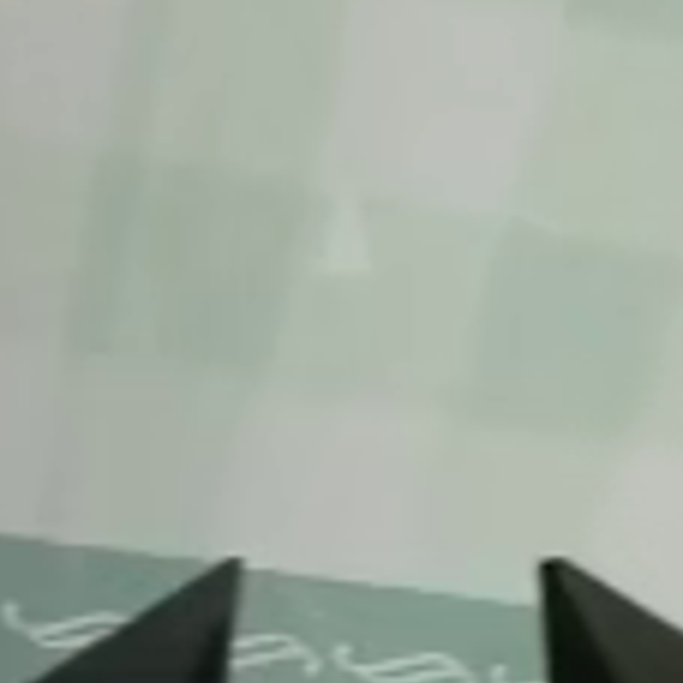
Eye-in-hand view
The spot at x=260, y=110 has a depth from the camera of 27.0cm.
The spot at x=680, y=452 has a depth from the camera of 30.6cm.
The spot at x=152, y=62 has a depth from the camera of 26.4cm.
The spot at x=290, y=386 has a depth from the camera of 29.1cm.
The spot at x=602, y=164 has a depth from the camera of 28.1cm.
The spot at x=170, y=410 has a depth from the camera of 29.0cm.
